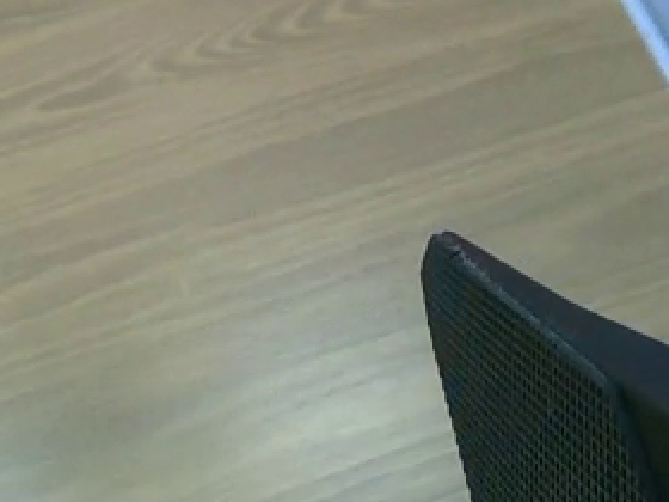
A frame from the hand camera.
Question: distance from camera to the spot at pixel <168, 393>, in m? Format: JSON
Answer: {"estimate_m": 0.390}

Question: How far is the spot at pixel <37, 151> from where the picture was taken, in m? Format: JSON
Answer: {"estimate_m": 0.416}

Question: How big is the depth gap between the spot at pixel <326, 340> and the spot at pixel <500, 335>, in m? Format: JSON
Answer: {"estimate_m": 0.281}

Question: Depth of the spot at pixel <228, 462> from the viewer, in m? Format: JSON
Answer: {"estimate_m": 0.383}

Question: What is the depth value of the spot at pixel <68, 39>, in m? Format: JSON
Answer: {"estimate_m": 0.435}

